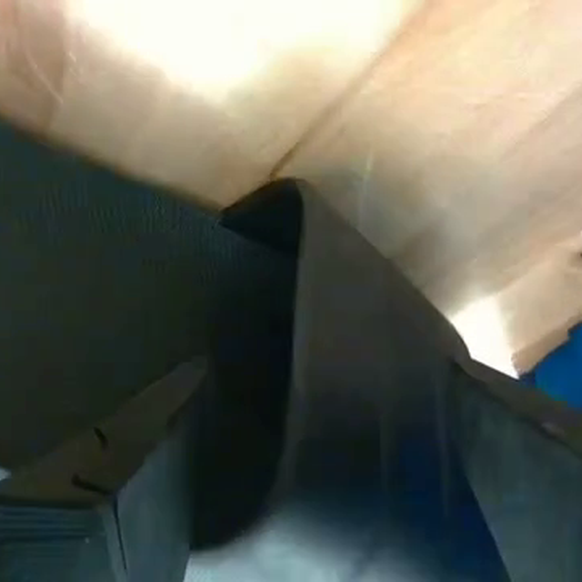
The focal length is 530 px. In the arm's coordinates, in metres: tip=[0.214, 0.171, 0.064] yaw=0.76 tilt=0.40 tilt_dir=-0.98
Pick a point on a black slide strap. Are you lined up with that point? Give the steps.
Black slide strap: pixel (328, 372)
Spot straight below the gripper: (344, 378)
Error right in the image ≈ -0.003 m
Error up in the image ≈ 0.010 m
Image right, in the arm's axes = (cos(yaw), sin(yaw)) = (cos(0.76), sin(0.76)) = (0.725, 0.689)
Image up, in the arm's axes = (-sin(yaw), cos(yaw)) = (-0.689, 0.725)
Move = error right * image right + error up * image up = -0.003 * (0.725, 0.689) + 0.010 * (-0.689, 0.725) = (-0.009, 0.005) m
New position = tip + move = (0.214, 0.171) + (-0.009, 0.005) = (0.205, 0.176) m
Distance to move = sqrt((-0.009)^2 + 0.005^2) = 0.010 m
Lined up (within 0.02 m)? 0.010 < 0.02, so yes
